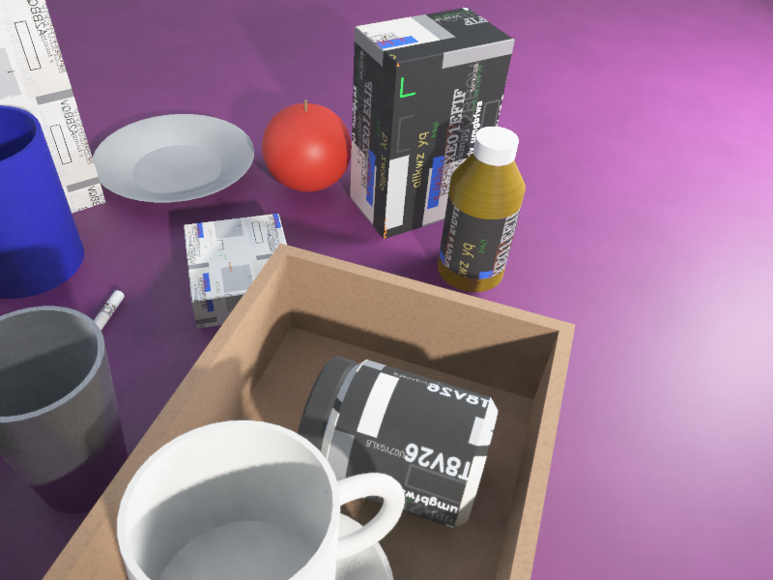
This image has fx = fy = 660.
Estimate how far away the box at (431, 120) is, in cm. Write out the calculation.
True size ~ 17.2 cm
Edge pixels: (429, 224), (435, 13)
Size in pixels = sqrt((435 - 429)**2 + (224 - 13)**2) = 211 px
Distance = focal length * true size / size in pixels = 660 * 17.2 / 211 = 53.8 cm
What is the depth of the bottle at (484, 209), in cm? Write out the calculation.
True size ~ 5.3 cm
Edge pixels: (447, 200), (517, 217)
Size in pixels = sqrt((517 - 447)**2 + (217 - 200)**2) = 72 px
Distance = focal length * true size / size in pixels = 660 * 5.3 / 72 = 48.6 cm
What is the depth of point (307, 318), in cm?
47.5
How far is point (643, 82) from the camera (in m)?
0.808
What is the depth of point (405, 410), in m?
0.351
